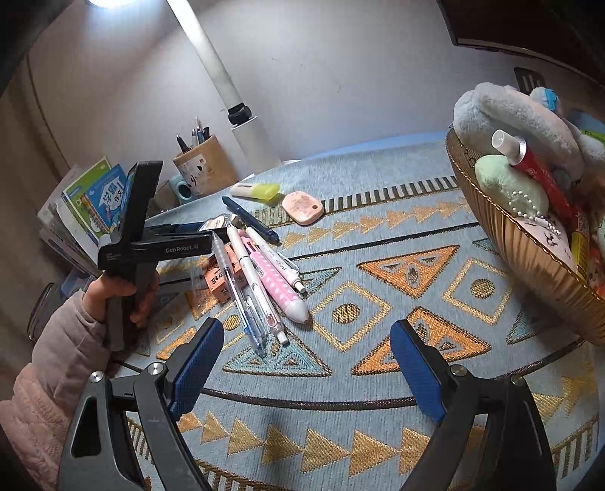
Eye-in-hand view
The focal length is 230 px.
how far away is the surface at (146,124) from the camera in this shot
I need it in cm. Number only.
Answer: 35.0
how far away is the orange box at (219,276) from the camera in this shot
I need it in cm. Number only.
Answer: 20.2
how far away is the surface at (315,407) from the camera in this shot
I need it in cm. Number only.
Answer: 11.3
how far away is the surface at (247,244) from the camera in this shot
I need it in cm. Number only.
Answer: 21.8
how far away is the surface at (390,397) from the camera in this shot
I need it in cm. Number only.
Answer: 10.2
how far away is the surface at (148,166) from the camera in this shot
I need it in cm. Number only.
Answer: 16.4
